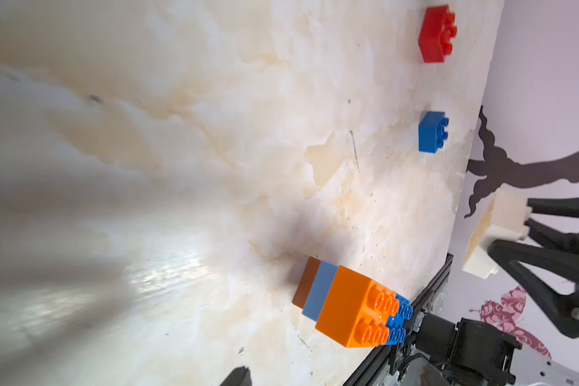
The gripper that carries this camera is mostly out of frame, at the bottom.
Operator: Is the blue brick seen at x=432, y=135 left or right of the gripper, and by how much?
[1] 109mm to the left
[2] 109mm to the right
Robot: [2] 109mm to the right
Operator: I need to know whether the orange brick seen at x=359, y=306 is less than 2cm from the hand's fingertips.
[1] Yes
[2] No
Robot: [2] No
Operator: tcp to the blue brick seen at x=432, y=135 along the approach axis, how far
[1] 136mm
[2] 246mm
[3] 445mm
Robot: [2] 246mm
